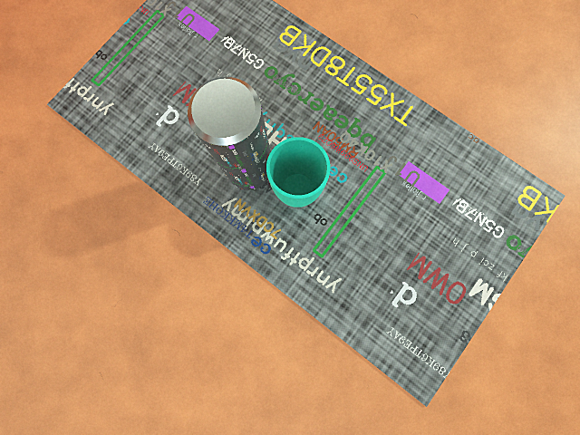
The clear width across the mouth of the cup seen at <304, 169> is 5 cm.
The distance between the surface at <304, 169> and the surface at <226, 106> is 13 cm.
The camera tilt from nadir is 9 degrees.
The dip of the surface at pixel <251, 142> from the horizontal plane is 90 degrees.
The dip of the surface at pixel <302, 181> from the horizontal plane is 1 degree.
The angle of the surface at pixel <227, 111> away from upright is 90 degrees.
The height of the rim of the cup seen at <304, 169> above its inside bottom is 7 cm.
